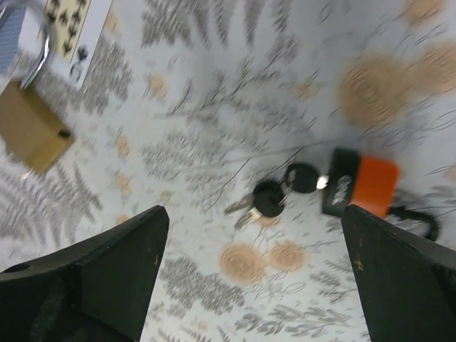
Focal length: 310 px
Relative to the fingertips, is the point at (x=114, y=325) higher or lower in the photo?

lower

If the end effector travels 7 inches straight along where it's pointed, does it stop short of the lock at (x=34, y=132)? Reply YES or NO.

NO

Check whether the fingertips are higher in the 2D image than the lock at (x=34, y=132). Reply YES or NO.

NO

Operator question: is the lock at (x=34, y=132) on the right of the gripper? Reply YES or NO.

NO

